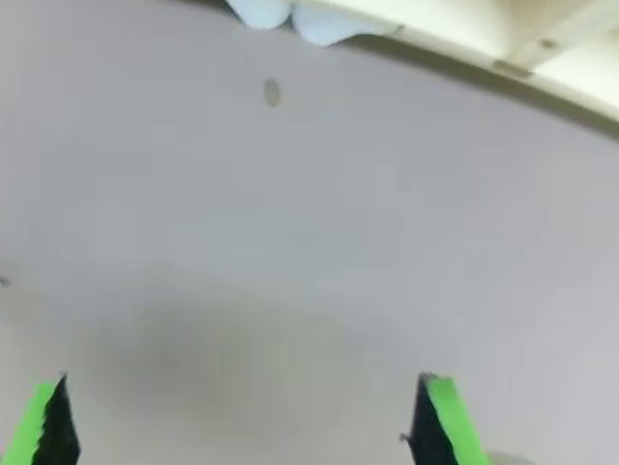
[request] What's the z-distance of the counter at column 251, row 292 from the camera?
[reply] 0.351 meters.
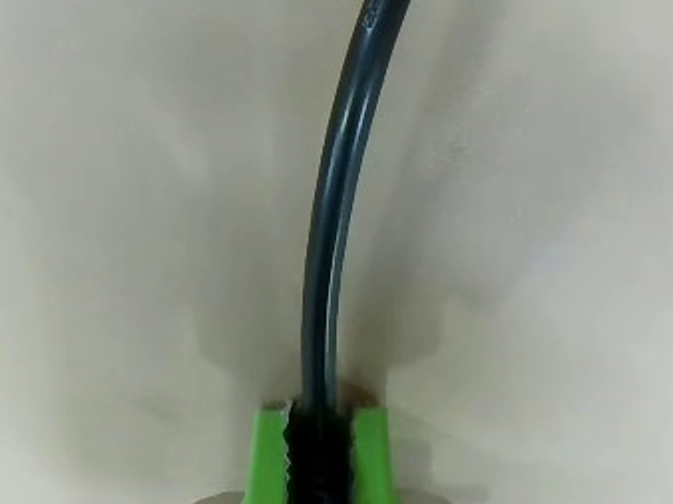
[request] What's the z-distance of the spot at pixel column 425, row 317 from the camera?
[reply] 0.147 meters.
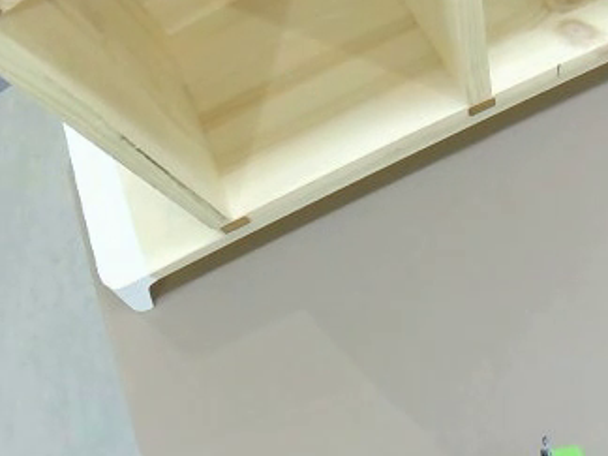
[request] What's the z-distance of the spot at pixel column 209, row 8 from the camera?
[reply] 0.530 meters.
